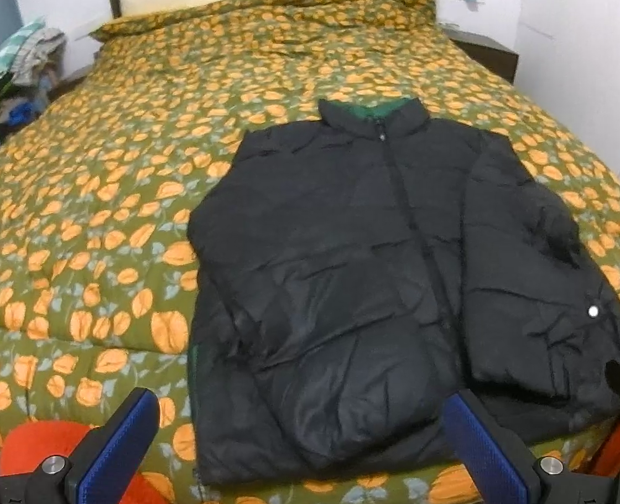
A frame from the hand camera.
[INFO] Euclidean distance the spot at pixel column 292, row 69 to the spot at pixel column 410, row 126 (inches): 22.4
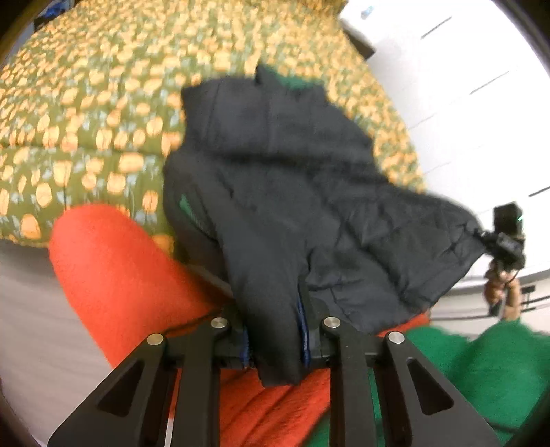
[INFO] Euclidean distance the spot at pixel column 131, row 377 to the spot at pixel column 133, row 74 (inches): 20.8
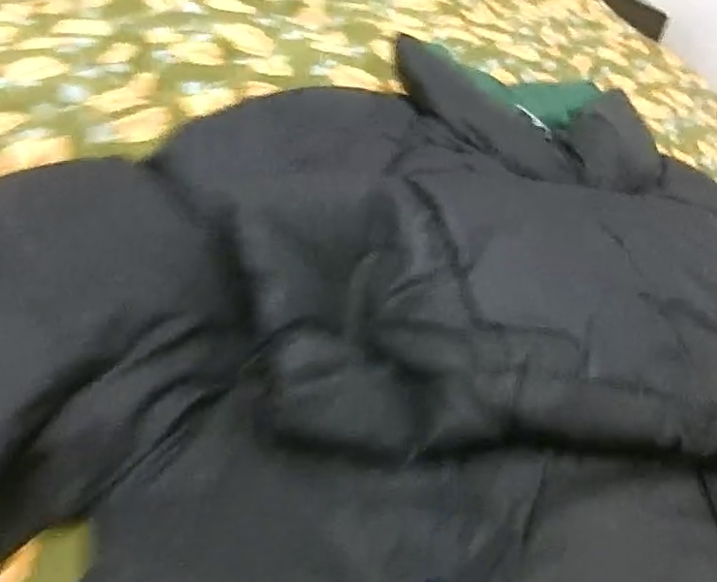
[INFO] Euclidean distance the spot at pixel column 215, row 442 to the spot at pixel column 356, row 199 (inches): 5.2
